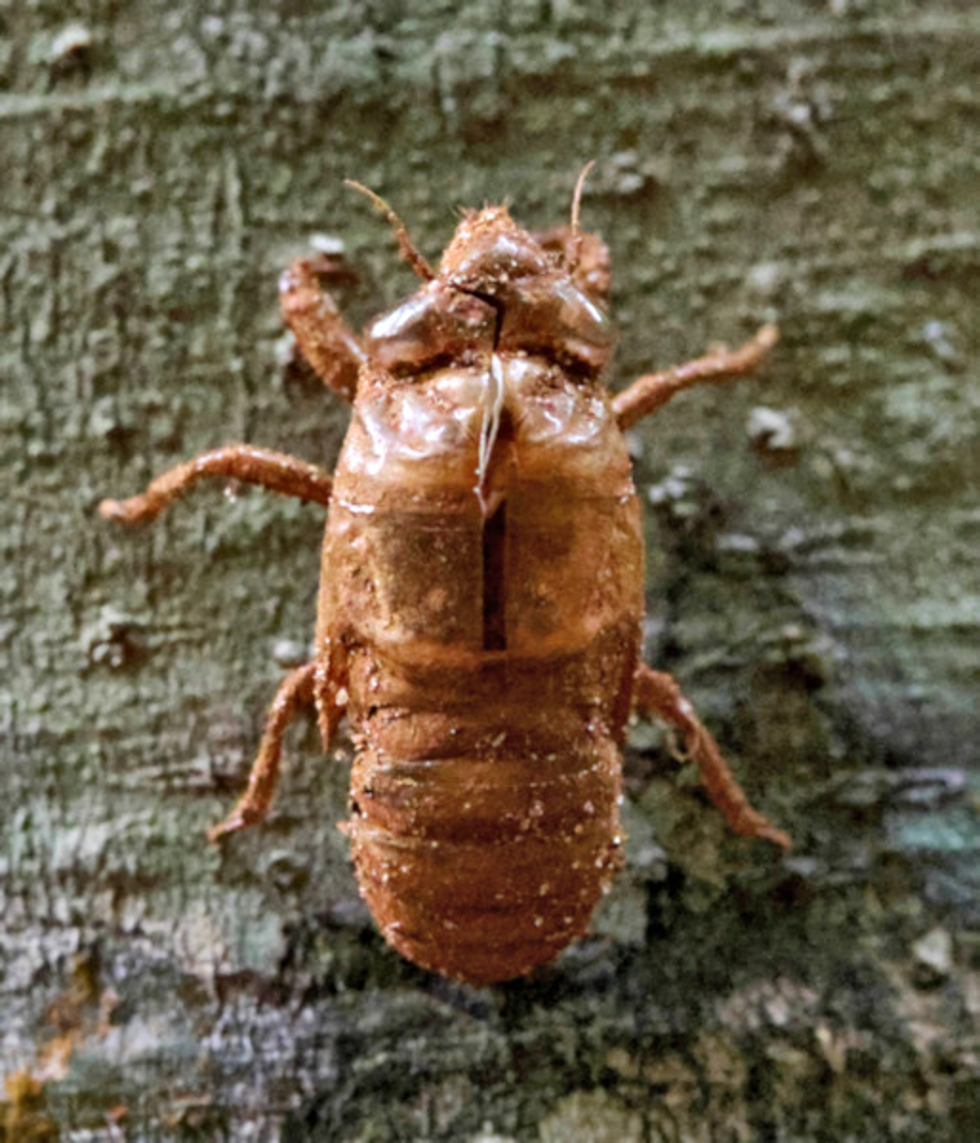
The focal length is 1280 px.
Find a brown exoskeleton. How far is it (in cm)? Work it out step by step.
Pixel: (479, 593)
Edge pixels: (468, 216), (485, 982)
Size in pixels = √((485 − 468)² + (982 − 216)²) = 766 px
Actual size ≈ 2.8 cm
Distance = focal length × actual size ÷ size in pixels = 1280 × 2.8 ÷ 766 = 4.7 cm
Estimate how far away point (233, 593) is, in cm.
5.5
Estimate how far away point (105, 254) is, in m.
0.054
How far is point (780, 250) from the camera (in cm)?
5.6
